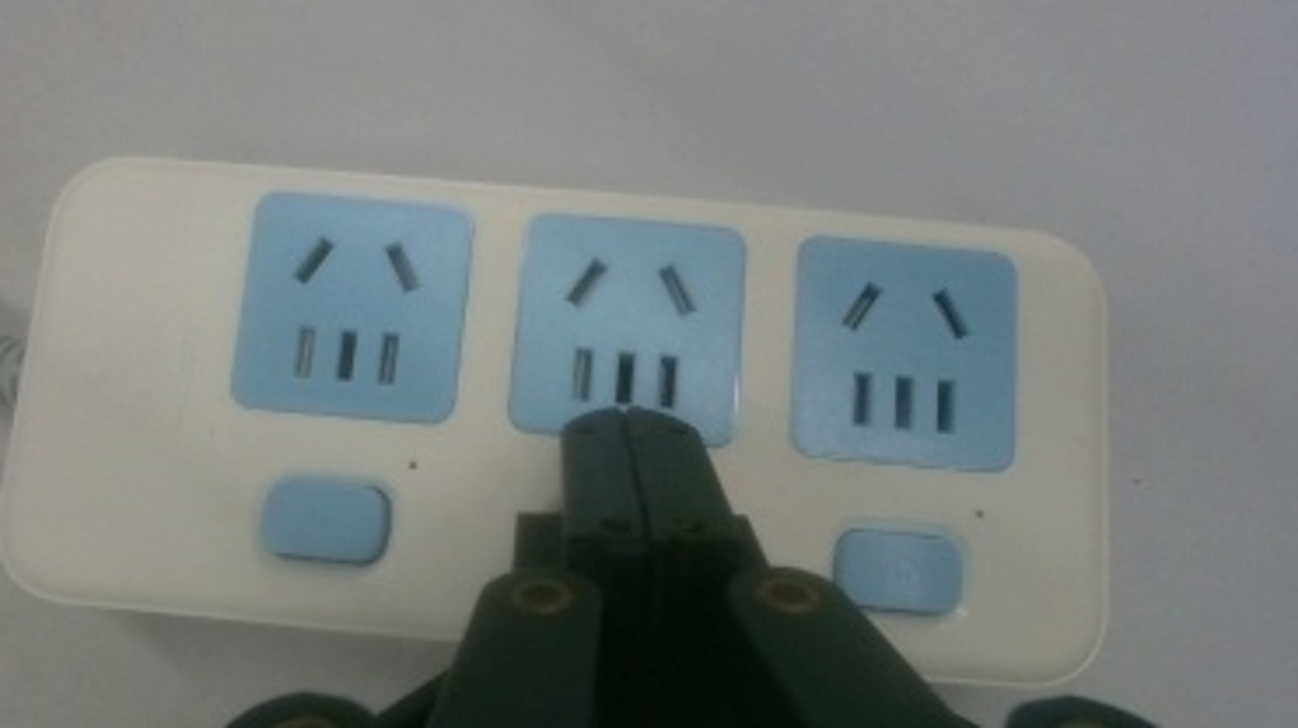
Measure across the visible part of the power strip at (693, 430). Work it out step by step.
Real size: about 16.4 cm
Opposite edges: (23, 374), (1107, 465)
Size in pixels = sqrt((1107 - 23)^2 + (465 - 374)^2) = 1088 px
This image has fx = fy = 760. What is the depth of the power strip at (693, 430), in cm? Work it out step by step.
Distance from the camera = focal length * real size / size in pixels = 760 * 16.4 / 1088 = 11.5 cm
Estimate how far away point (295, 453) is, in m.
0.11
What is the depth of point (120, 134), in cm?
15.0
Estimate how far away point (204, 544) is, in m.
0.11
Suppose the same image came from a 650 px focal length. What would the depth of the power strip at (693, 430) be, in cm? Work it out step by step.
Distance from the camera = focal length * real size / size in pixels = 650 * 16.4 / 1088 = 9.8 cm
